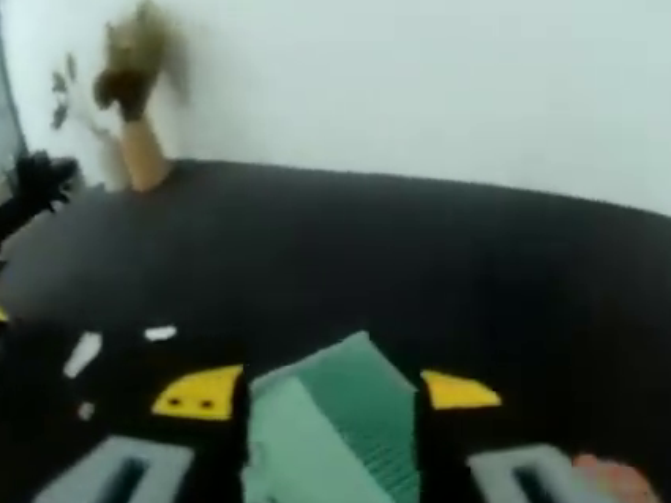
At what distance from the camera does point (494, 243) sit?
0.32 metres

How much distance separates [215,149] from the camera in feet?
2.06

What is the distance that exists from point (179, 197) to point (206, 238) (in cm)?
17.1

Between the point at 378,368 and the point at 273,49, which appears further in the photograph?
the point at 273,49

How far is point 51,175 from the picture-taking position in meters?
0.98

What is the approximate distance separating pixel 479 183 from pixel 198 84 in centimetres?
53.1

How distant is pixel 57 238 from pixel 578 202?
86.0cm

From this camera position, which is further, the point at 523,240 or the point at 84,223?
the point at 84,223

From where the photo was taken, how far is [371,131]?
17.85 inches

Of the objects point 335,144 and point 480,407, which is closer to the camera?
point 480,407

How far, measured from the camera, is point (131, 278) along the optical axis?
1.149ft

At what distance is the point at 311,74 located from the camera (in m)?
0.43

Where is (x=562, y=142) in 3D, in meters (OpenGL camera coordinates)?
(0.288, 0.129, -0.330)

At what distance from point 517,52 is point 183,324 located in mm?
465

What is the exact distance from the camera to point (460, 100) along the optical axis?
1.201 feet

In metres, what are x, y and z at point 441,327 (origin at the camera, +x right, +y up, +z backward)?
(0.083, -0.061, -0.249)

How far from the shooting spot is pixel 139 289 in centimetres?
33.2

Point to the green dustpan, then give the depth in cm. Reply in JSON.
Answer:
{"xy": [333, 451], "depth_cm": 17.2}
